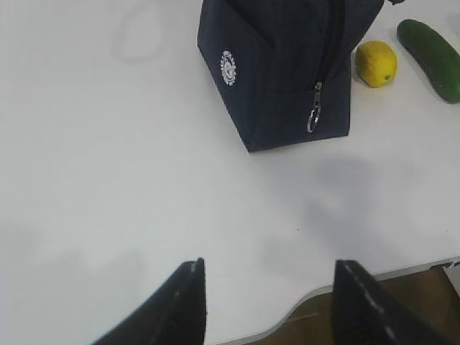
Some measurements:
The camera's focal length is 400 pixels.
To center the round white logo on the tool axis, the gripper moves 3.8cm to the left and 3.6cm up.
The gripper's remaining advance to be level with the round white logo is 31.4cm.
